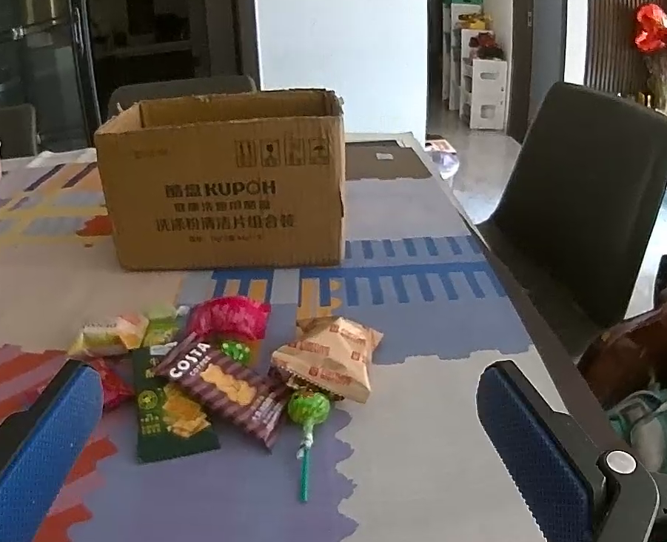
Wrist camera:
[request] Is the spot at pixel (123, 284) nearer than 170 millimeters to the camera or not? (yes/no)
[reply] No.
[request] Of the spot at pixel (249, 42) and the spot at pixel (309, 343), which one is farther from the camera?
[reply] spot at pixel (249, 42)
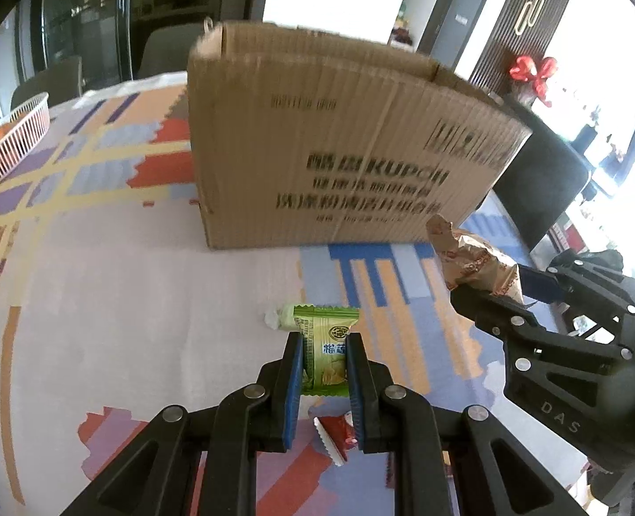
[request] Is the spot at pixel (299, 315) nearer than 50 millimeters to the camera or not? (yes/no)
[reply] No.
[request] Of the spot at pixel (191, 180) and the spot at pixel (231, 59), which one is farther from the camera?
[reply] spot at pixel (191, 180)
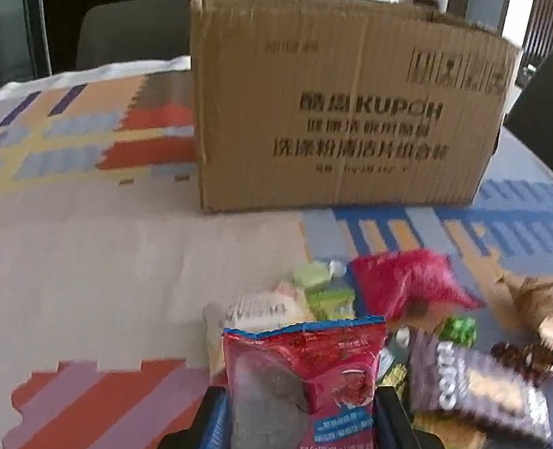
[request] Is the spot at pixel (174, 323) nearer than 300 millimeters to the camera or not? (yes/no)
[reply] Yes.
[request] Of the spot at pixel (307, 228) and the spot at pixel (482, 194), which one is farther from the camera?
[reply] spot at pixel (482, 194)
